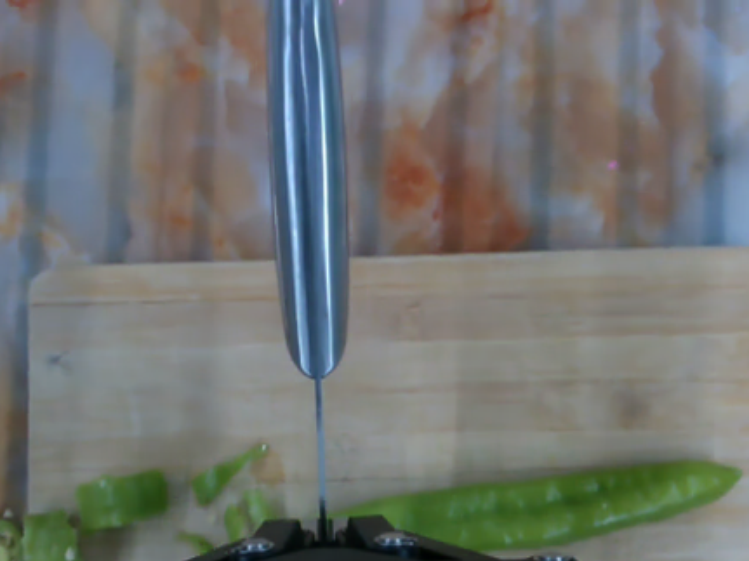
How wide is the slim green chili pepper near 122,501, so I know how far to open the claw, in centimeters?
Best guess: 2.1 cm.
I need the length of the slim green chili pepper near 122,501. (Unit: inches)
I'd guess 1.5 in.
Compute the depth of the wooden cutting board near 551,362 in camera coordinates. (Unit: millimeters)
The wooden cutting board near 551,362 sits about 348 mm away.
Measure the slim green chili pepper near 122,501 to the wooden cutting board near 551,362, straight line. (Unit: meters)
That's roughly 0.197 m.
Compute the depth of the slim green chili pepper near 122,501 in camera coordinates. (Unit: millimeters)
Maybe 337 mm.
